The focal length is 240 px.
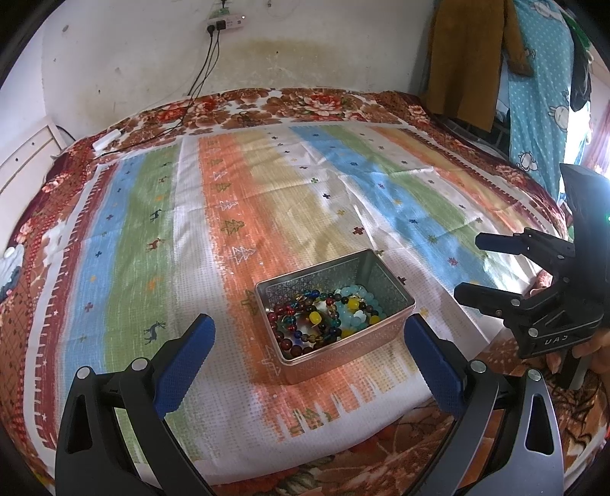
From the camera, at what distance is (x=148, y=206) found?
1.303 ft

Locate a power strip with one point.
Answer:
(225, 21)

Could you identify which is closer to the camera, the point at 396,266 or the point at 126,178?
the point at 396,266

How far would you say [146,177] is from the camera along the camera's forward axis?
0.475m

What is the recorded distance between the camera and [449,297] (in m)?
0.287

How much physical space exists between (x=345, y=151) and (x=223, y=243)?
17.94 inches

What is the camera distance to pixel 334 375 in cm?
22.3

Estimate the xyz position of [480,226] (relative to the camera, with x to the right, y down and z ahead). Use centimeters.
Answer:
(40.1, -6.0, 44.1)

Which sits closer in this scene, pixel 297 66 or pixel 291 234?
pixel 291 234

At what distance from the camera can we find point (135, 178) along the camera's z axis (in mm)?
473

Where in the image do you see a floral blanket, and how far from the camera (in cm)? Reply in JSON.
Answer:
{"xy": [305, 107], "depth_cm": 88.4}

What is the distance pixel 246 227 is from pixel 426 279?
294mm

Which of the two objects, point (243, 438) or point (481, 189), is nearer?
point (243, 438)

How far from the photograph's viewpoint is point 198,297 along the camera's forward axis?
10.76 inches

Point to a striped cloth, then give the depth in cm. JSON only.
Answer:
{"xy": [266, 183], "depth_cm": 47.2}

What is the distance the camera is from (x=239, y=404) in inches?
7.52

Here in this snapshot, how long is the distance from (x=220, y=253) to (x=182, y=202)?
0.178 metres

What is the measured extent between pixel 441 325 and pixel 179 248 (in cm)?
39.8

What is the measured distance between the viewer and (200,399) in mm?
187

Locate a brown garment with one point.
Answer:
[469,57]

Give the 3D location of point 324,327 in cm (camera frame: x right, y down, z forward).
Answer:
(1.6, 8.3, 24.8)

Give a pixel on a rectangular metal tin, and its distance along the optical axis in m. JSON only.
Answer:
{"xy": [336, 305], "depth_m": 0.278}

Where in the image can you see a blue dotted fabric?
(541,95)
